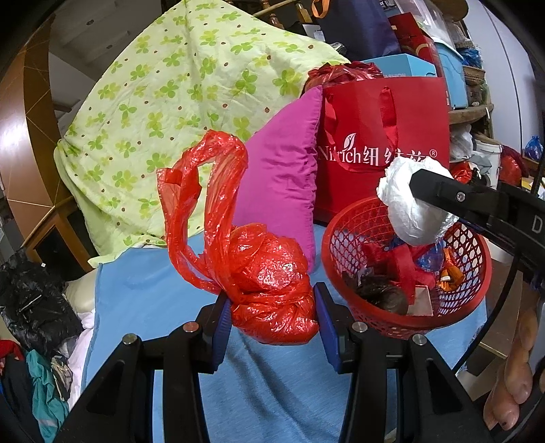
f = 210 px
How much deeper does the point at column 273, row 56 sit in the image than the point at column 262, row 407? (in inches) Leave out the unit.
Answer:
11.7
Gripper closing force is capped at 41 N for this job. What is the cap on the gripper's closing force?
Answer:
41 N
In the actual world, the point at column 159, row 274 is how far from the point at column 273, row 56? (in inches) Leave out the unit.
Answer:
32.2
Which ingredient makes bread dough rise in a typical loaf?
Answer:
Yeast
Distance between the point at column 113, row 173 and the blue sheet at column 143, row 292 please
(in inches) Leave out the unit.
Answer:
26.4
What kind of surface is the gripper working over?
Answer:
A bed with a blue sheet
In terms of depth, which comes first from the camera: the point at column 325, row 58 or the point at column 113, row 173?
Answer:
point at column 325, row 58
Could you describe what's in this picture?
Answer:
Black gripper arms reach over a cluttered blue-covered bed, with a red plastic bag, a white crumpled bag, a basket of bundled items, a purple pillow and a leaf-patterned cloth in view.
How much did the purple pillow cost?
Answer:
I can't tell the pillow's price from a photo.
